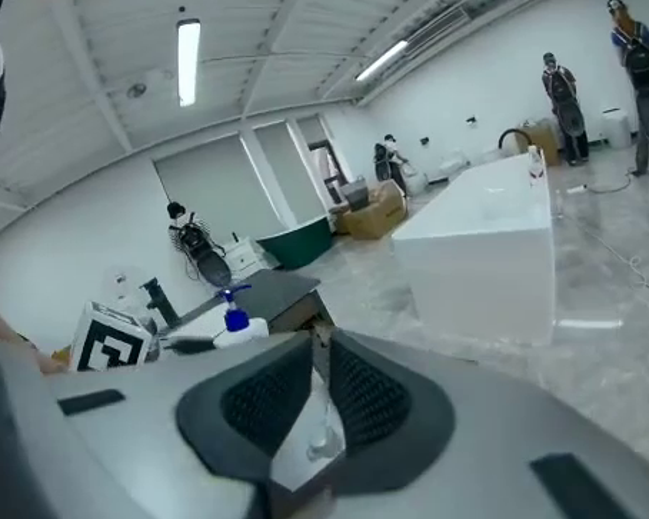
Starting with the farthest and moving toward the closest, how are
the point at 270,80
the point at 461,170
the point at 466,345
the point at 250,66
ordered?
the point at 461,170, the point at 270,80, the point at 250,66, the point at 466,345

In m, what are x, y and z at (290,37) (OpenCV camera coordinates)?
(-0.418, -2.718, 1.817)

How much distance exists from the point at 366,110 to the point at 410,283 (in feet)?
17.44

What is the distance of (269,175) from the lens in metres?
3.60

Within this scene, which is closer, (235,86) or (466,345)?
(466,345)

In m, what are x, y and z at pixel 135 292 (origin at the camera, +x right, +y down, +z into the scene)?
(-2.565, 0.539, 2.401)

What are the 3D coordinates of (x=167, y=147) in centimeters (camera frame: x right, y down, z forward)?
(-250.3, -168.6, 265.8)

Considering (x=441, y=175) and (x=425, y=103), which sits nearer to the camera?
(x=425, y=103)

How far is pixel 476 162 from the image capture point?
11.473 feet

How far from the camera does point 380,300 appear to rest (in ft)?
5.42

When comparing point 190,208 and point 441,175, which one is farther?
point 441,175

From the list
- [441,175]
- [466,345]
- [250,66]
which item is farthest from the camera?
[441,175]

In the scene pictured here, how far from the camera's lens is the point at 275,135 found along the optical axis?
366.3 cm

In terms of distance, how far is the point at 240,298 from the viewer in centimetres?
67.2

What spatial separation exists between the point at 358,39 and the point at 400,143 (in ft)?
8.88

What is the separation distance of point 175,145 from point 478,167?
408.4cm

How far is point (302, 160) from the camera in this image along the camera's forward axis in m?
4.00

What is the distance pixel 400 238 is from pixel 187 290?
10.519 feet

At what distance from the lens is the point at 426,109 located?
11.860 feet

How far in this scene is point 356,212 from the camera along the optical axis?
3078mm

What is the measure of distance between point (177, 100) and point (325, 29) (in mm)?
2197

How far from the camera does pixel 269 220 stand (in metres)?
3.74

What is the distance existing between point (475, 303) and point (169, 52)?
3137 mm
